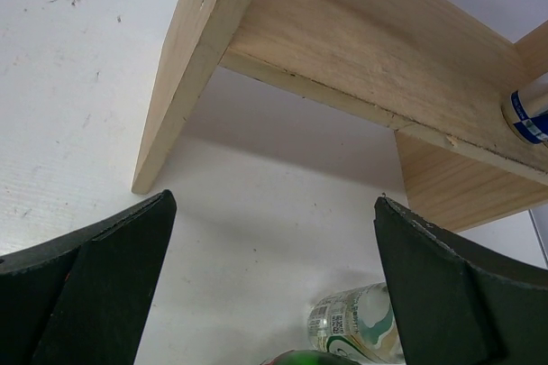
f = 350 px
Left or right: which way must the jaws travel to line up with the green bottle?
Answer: Right
